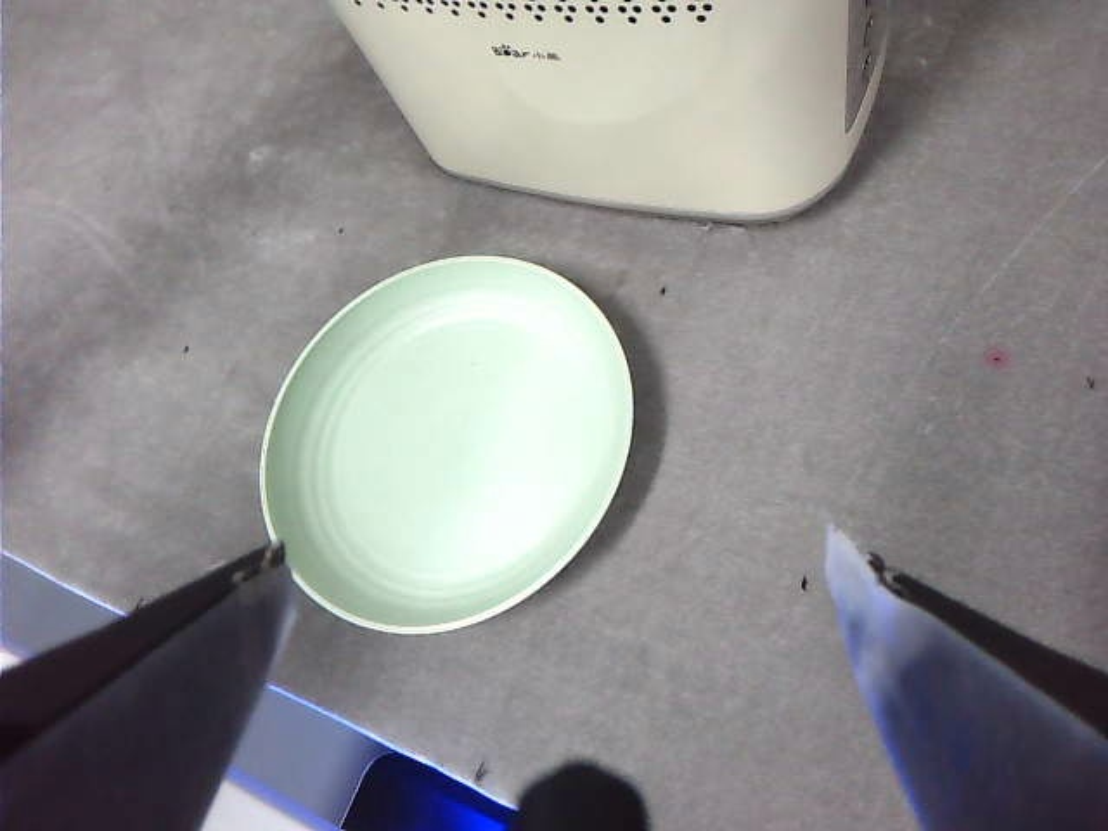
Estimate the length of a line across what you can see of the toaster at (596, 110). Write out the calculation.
Actual size ≈ 23.5 cm
Edge pixels: (402, 110), (869, 110)
Size in pixels = 869 - 402 = 467 px
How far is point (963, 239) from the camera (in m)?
0.37
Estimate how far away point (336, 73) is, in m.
0.55
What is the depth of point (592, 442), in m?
0.38
